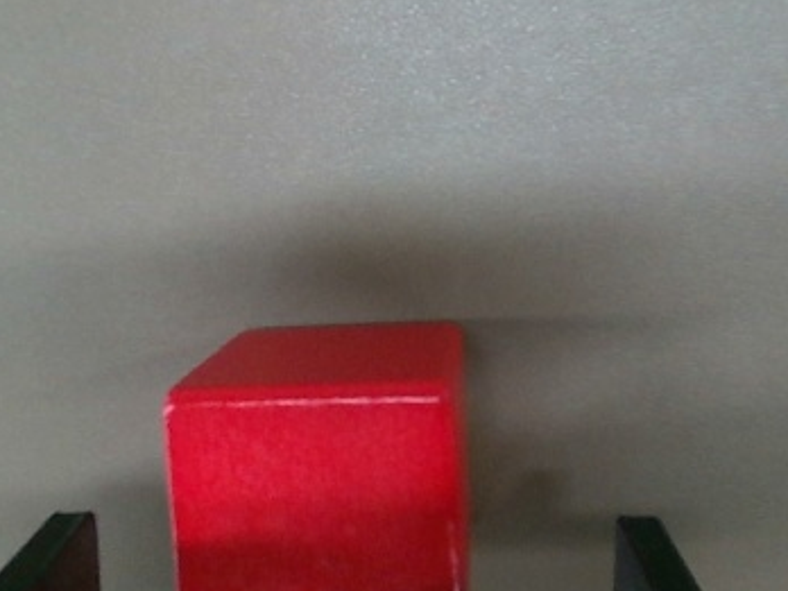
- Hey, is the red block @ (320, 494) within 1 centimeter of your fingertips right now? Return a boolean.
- false
